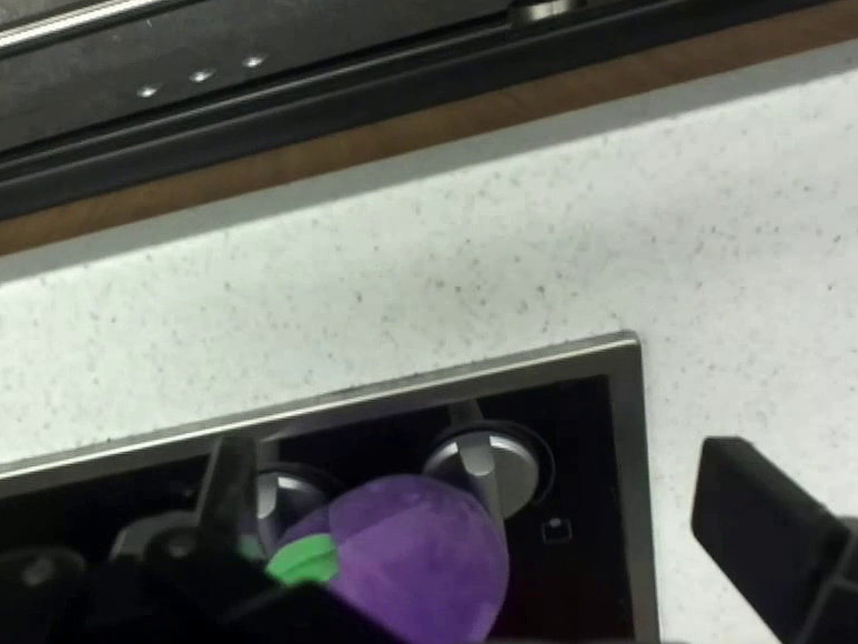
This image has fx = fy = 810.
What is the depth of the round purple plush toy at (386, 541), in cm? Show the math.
Actual size ≈ 6.2 cm
Endpoints: (323, 508), (502, 602)
Size in the image = sqrt((502 - 323)^2 + (602 - 508)^2) = 202 px
Depth = focal length * actual size / size in the image = 810 * 6.2 / 202 = 24.9 cm
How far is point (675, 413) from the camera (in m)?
0.281
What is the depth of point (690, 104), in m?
0.230
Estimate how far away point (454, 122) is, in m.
0.337
